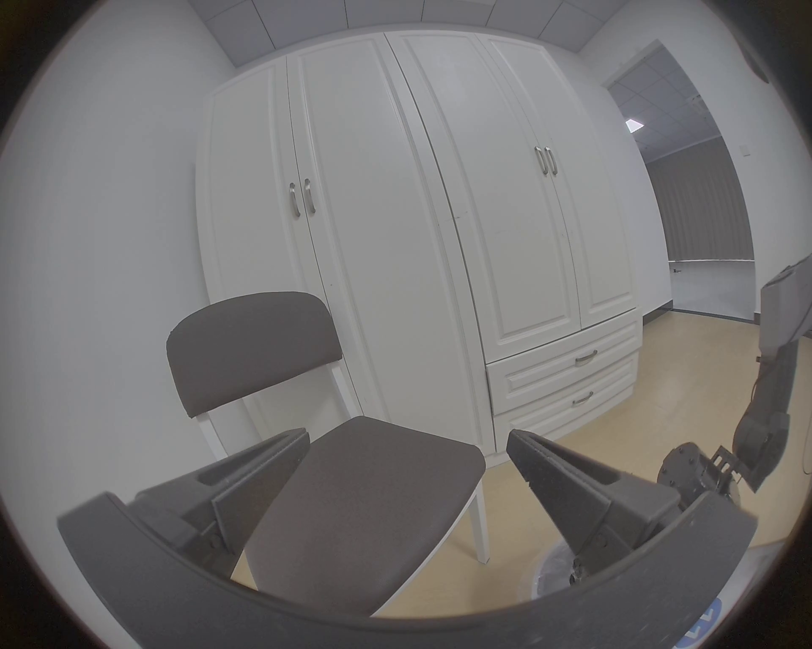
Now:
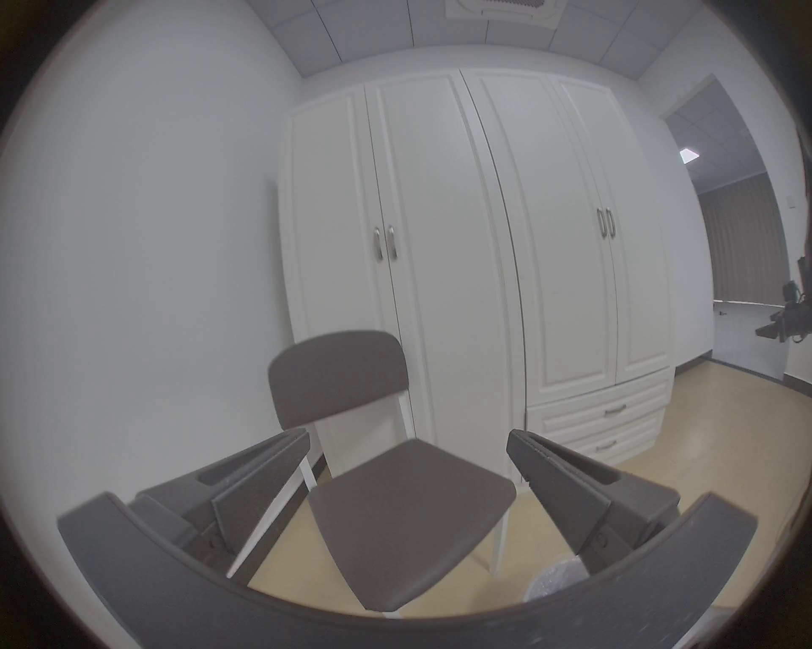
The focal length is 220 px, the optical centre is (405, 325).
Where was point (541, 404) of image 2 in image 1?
[502, 359]
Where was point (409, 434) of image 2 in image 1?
[351, 409]
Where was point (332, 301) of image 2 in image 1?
[251, 272]
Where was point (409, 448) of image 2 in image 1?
[356, 426]
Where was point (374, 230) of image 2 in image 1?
[290, 187]
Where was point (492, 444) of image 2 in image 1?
[453, 411]
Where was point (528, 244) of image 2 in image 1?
[461, 184]
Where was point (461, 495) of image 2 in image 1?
[412, 474]
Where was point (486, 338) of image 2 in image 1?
[426, 288]
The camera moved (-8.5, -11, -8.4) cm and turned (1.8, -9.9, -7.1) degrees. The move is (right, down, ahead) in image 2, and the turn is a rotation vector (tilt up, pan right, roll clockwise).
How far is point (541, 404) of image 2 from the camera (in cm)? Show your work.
Same point in image 1: (502, 359)
Lens distortion: too large to triangulate
Estimated depth ≈ 66.6 cm
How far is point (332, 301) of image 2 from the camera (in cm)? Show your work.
Same point in image 1: (251, 272)
Lens distortion: too large to triangulate
Estimated depth ≈ 71.8 cm
